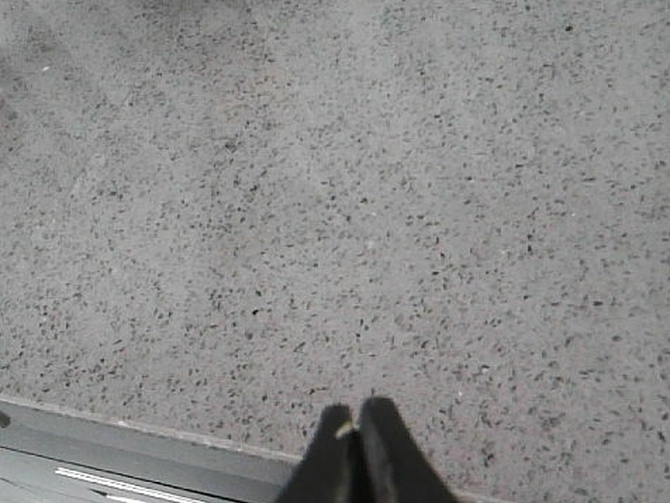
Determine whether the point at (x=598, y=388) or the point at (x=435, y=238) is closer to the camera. point at (x=598, y=388)
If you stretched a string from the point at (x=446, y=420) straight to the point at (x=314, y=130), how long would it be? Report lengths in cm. 16.2
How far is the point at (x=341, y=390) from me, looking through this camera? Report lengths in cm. 25.0
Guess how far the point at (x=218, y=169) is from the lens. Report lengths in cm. 34.2
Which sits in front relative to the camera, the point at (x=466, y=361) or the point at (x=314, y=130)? point at (x=466, y=361)
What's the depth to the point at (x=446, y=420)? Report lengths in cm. 23.1
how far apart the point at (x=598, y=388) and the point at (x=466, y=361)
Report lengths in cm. 4.4
